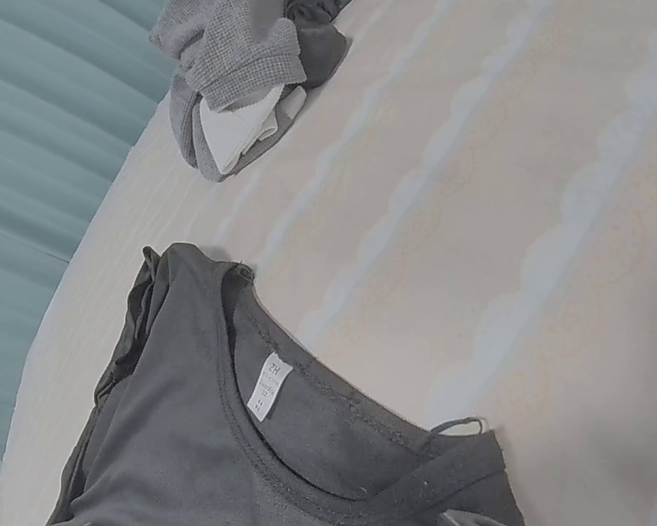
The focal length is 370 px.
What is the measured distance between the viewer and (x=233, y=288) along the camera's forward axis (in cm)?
23.0

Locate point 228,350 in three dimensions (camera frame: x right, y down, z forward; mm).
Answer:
(-59, 51, 211)

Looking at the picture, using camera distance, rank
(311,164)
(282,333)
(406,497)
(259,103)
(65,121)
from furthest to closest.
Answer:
(65,121) → (259,103) → (311,164) → (282,333) → (406,497)

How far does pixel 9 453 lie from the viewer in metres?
0.730

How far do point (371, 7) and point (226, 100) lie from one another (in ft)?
0.515

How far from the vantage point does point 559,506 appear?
8.5 centimetres

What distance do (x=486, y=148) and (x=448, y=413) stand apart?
11.2 cm

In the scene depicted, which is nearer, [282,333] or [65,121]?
[282,333]

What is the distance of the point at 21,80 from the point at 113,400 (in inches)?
56.06

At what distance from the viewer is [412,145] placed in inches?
7.65

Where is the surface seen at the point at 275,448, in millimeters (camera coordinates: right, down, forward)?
(-23, 86, 159)

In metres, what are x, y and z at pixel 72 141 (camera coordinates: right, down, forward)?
(-0.952, -0.511, 1.231)

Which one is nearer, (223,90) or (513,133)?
(513,133)

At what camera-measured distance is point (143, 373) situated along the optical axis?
265 mm

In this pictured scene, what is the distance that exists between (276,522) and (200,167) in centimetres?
32.6

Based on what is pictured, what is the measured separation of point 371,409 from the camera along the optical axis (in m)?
0.140

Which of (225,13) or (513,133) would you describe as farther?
(225,13)

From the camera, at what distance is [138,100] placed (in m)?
1.291

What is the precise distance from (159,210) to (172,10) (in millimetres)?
247

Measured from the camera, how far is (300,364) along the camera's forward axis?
0.174 meters

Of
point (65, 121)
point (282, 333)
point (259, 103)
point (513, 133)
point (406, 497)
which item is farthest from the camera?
point (65, 121)

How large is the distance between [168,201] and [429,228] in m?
0.386

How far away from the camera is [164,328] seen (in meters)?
0.268
